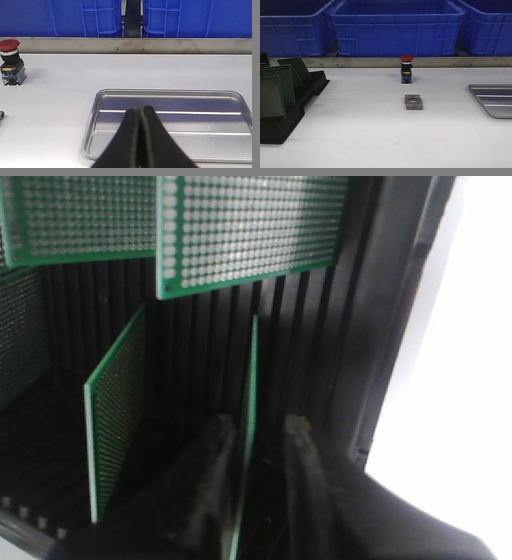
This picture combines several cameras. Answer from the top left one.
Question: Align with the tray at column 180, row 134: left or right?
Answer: Right.

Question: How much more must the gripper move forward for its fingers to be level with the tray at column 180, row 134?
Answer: 0.211 metres.

